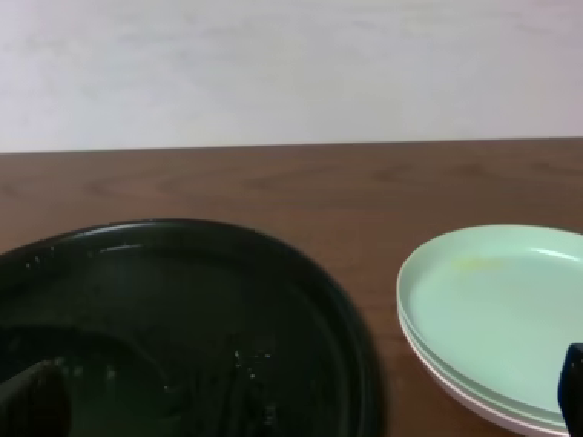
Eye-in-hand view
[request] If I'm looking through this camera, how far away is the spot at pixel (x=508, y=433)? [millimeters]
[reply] 266 millimeters
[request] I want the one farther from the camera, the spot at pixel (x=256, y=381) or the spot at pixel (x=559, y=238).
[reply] the spot at pixel (x=559, y=238)
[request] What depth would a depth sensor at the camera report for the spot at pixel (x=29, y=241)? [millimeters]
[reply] 479 millimeters
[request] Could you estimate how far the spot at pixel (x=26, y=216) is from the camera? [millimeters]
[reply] 521 millimeters
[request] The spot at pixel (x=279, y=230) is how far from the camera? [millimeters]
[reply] 457 millimeters
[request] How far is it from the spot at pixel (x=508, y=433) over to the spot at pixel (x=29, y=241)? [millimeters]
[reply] 435 millimeters
